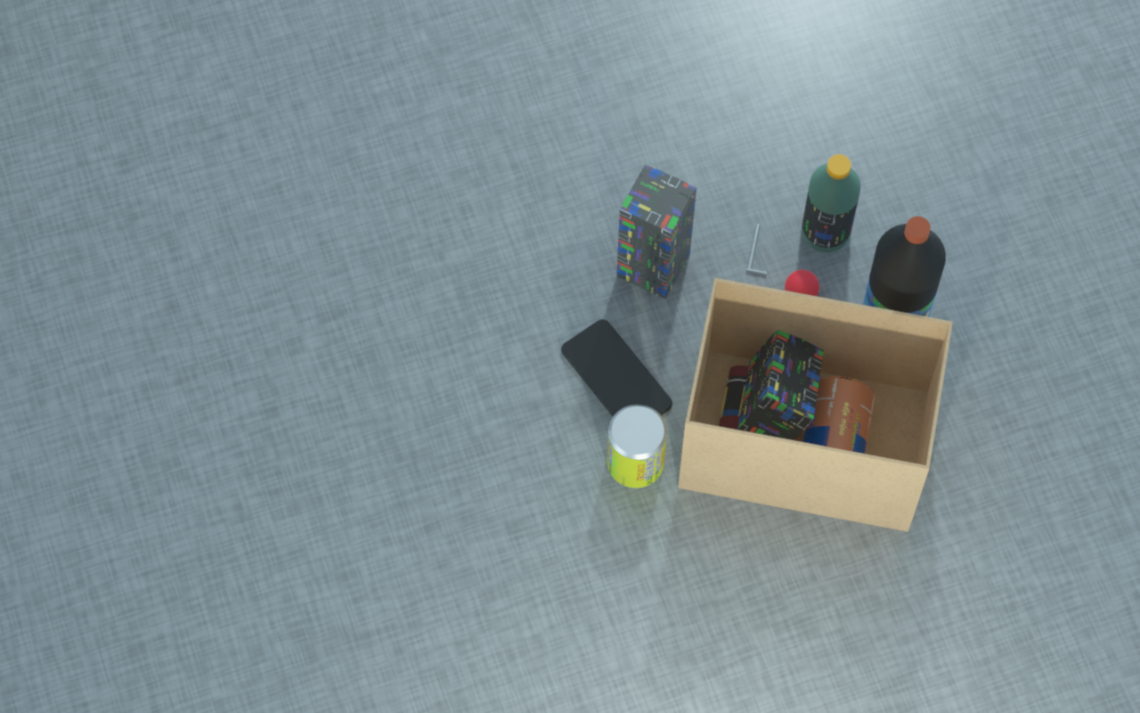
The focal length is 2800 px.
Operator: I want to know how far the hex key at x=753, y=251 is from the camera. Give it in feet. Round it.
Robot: 12
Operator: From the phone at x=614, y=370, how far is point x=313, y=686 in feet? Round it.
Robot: 2
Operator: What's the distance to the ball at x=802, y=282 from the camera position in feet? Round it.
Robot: 12
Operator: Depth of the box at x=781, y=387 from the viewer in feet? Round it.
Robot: 12
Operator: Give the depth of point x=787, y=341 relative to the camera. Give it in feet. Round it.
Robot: 12
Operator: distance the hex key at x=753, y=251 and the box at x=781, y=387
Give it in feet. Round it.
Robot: 1
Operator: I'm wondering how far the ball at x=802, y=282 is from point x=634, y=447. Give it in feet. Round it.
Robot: 1
